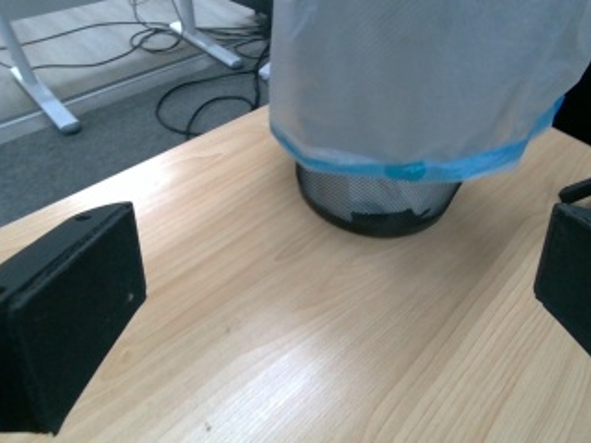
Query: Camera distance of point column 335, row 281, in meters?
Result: 0.391
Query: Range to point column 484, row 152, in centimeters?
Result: 30.3
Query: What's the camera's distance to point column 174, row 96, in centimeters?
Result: 166.0
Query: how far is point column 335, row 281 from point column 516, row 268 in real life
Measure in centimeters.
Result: 19.7
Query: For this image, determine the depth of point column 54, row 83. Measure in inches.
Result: 65.4
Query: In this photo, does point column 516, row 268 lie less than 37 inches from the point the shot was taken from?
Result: yes
